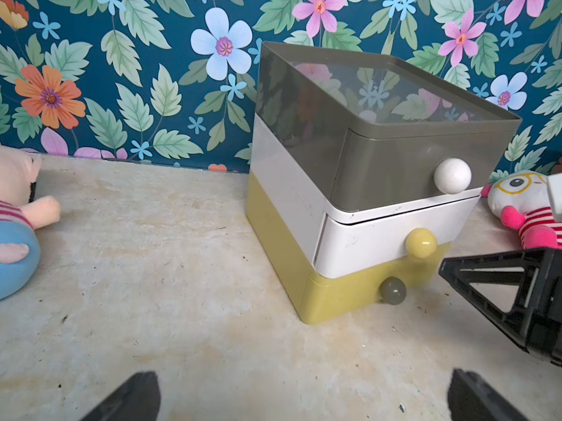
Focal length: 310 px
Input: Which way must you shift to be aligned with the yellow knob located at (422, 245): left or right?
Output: right
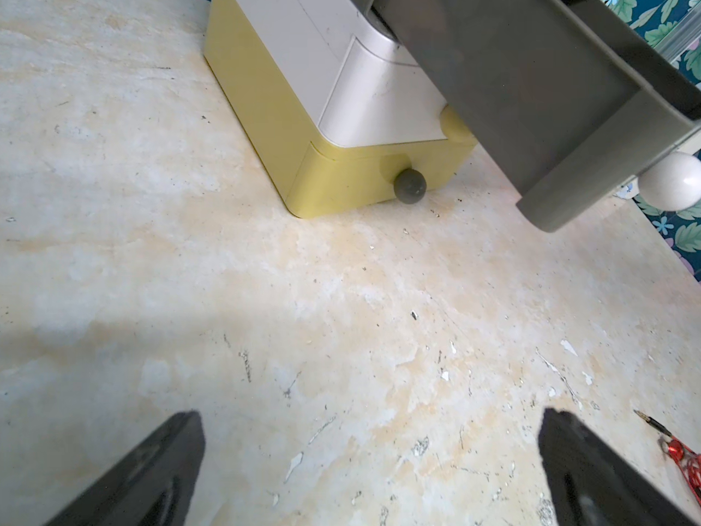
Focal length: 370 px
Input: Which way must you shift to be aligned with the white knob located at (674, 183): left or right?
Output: right
